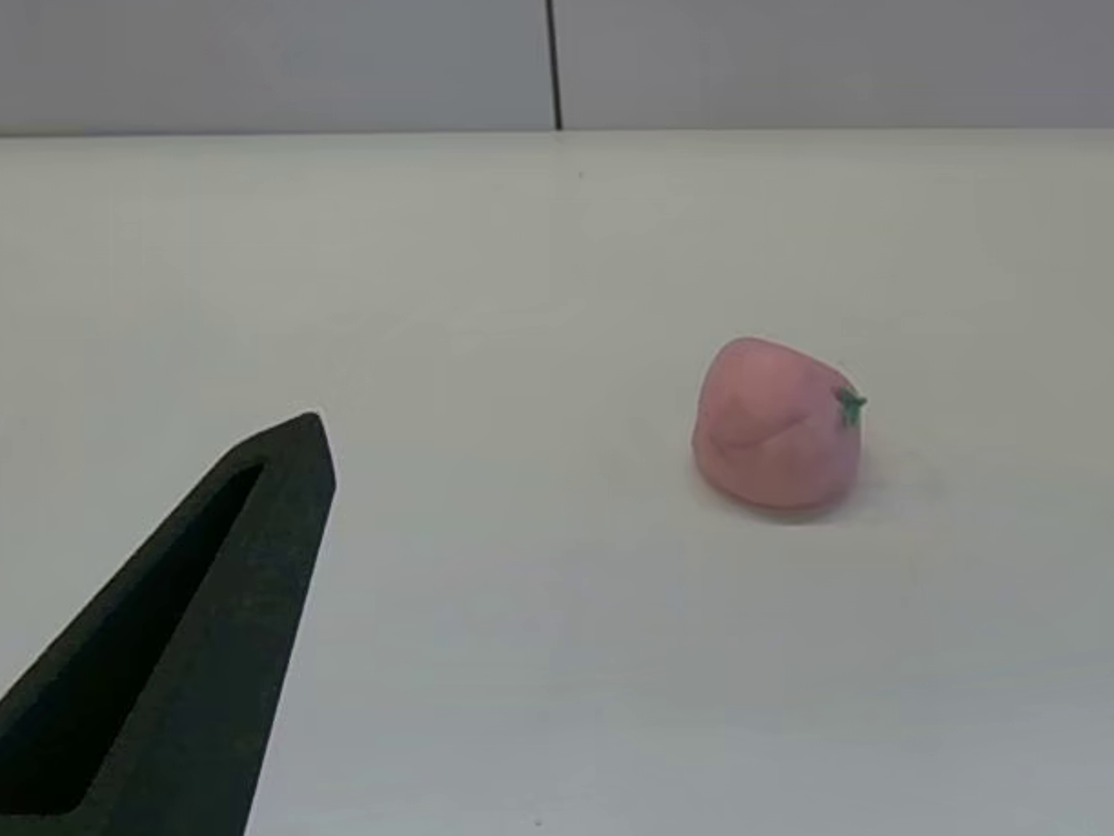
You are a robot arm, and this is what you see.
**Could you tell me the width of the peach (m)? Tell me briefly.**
0.055 m

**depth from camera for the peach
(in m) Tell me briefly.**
0.375 m.

